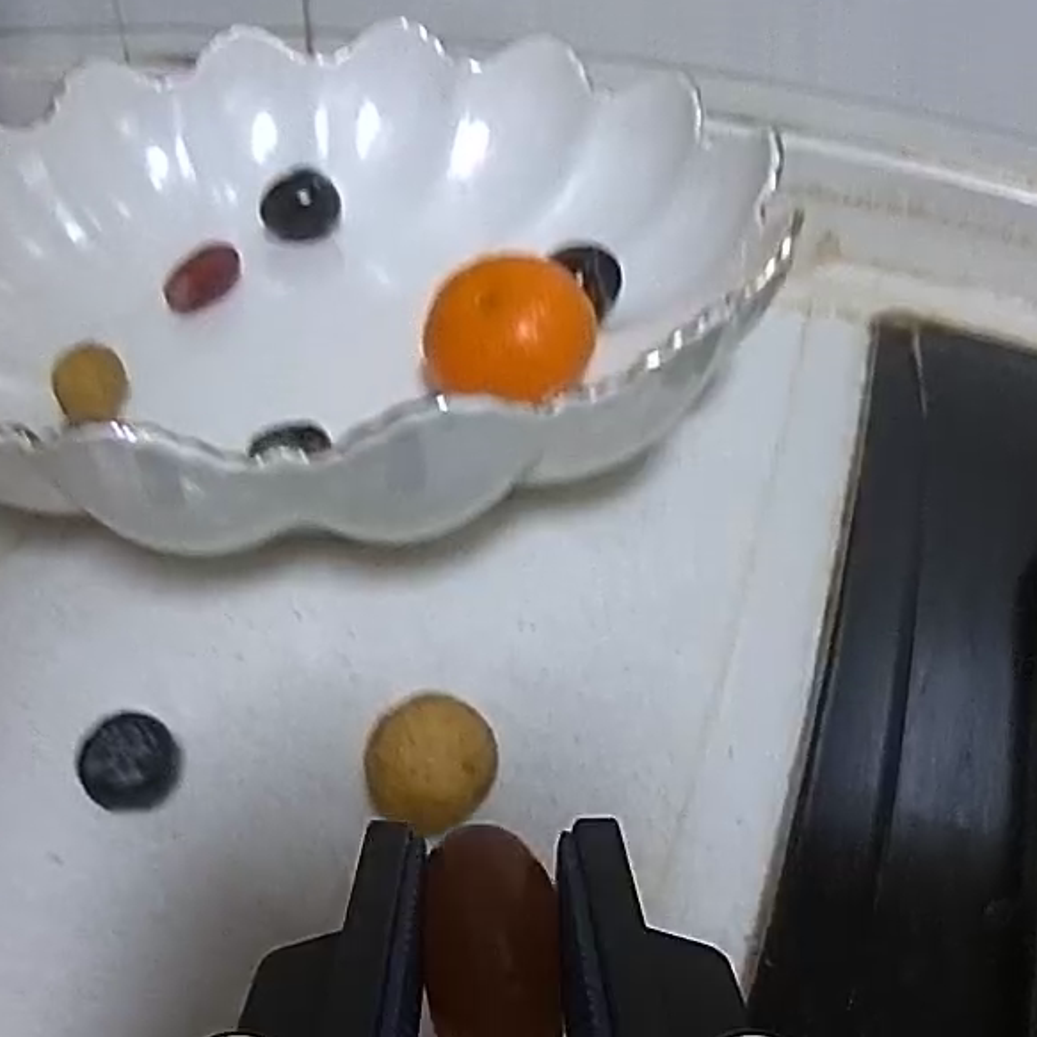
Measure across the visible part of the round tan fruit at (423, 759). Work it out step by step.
Real span ≈ 2.5 cm
Edges: (371, 733), (490, 793)
Apparent span = √((490 - 371)² + (793 - 733)²) = 133 px
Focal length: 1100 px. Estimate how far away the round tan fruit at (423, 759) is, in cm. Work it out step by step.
Distance = focal length · real span / apparent span = 1100 · 2.5 / 133 = 20.7 cm
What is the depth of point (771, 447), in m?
0.312
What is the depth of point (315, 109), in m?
0.403
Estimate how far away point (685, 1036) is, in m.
0.080
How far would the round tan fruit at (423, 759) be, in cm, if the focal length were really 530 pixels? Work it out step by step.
Distance = focal length · real span / apparent span = 530 · 2.5 / 133 = 10.0 cm
